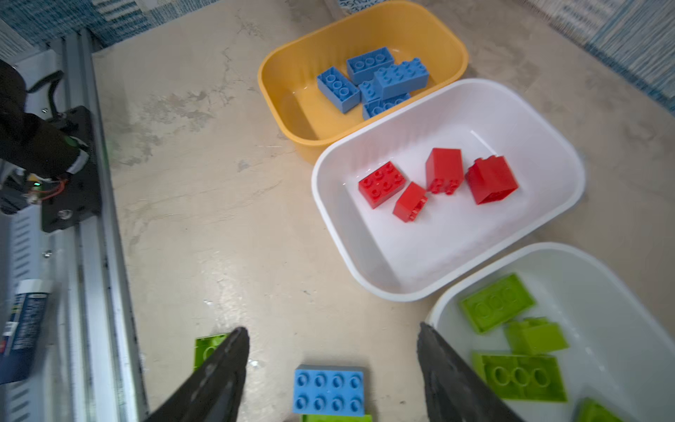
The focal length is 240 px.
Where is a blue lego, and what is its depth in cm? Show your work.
Position in the image: (327, 387)
Edge pixels: (293, 389), (363, 392)
Size in the image = √((363 - 293)² + (392 - 389)²) = 70 px
Real size ≈ 6.3 cm
Depth = focal length · real size / size in the image = 240 · 6.3 / 70 = 21.6 cm
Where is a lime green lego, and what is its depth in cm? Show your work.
Position in the image: (500, 301)
Edge pixels: (468, 319), (524, 287)
Size in the image = √((524 - 468)² + (319 - 287)²) = 64 px
Real size ≈ 6.4 cm
Depth = focal length · real size / size in the image = 240 · 6.4 / 64 = 24.0 cm
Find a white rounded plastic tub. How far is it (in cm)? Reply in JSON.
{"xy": [404, 260], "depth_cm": 26.5}
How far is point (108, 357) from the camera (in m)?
0.258
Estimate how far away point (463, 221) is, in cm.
27.4
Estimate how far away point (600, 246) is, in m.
0.254
